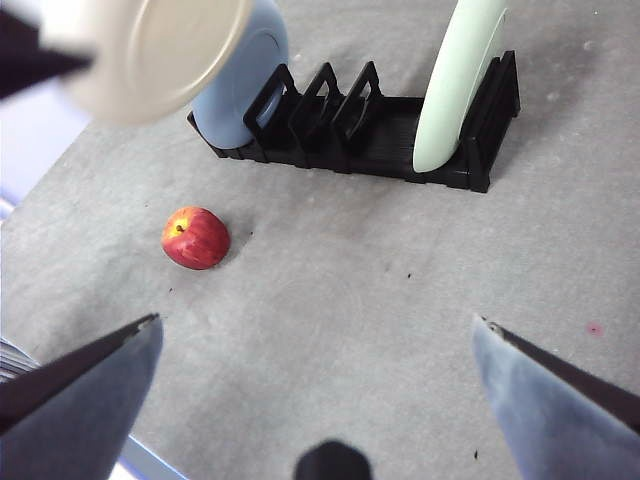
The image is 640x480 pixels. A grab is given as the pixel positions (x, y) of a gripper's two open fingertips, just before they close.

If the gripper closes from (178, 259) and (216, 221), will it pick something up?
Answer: No

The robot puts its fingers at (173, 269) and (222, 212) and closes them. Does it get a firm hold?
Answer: Yes

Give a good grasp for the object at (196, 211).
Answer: [[170, 268], [224, 212]]

